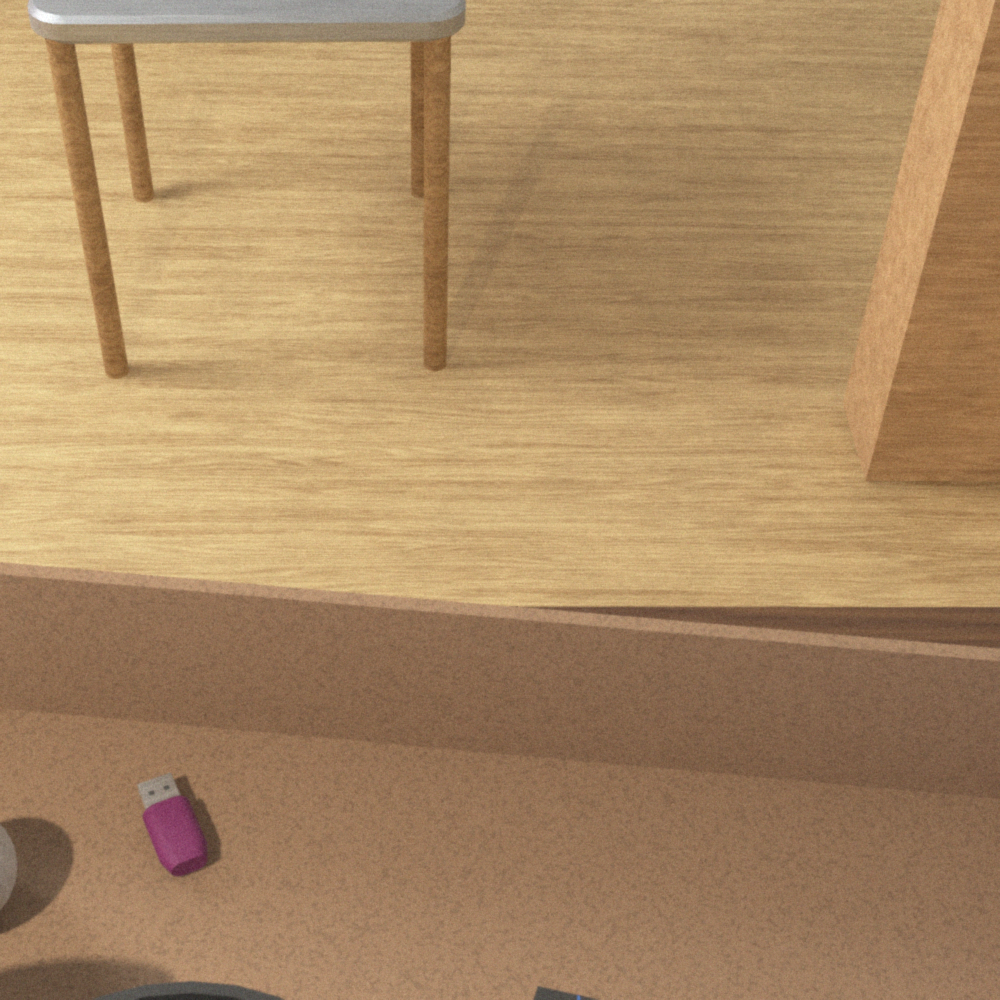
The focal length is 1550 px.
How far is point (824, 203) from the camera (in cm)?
217.5
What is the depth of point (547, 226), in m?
2.109
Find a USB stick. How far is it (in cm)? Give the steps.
Pixel: (172, 826)
Edge pixels: (149, 834), (195, 816)
Size in the image = √((195 − 149)² + (834 − 816)²) = 49 px
Actual size ≈ 1.6 cm
Distance from the camera = focal length × actual size / size in the image = 1550 × 1.6 / 49 = 50.6 cm
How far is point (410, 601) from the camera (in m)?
0.508
